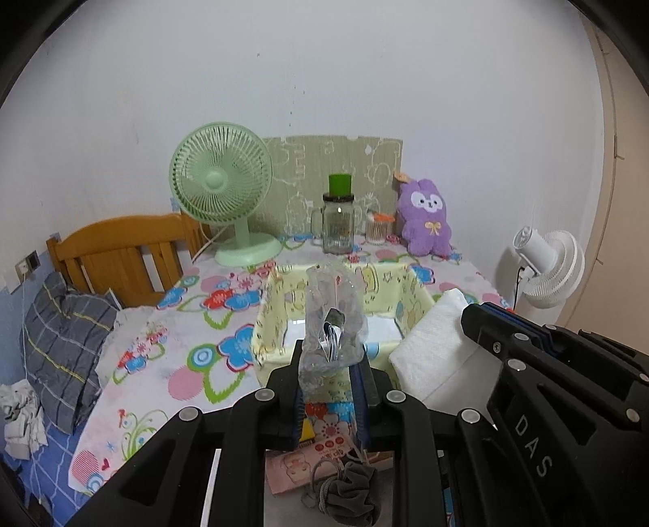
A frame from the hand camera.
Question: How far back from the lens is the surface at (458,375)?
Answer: 116 mm

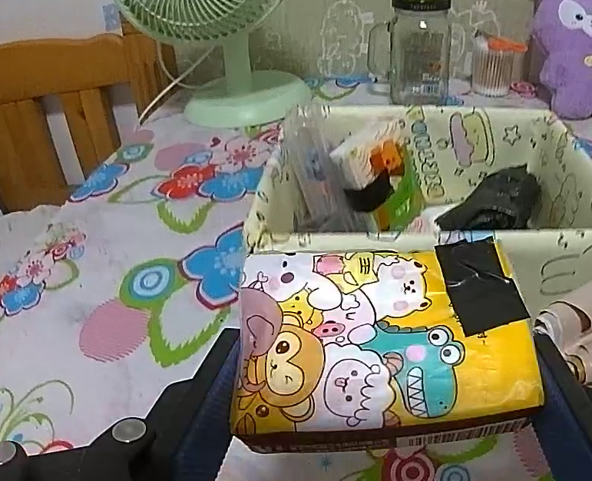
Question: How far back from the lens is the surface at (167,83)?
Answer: 695 mm

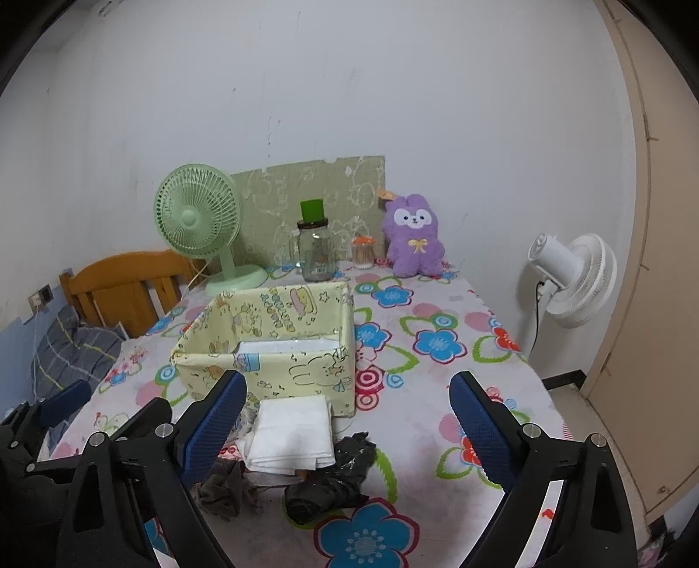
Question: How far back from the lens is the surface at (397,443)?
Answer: 241 mm

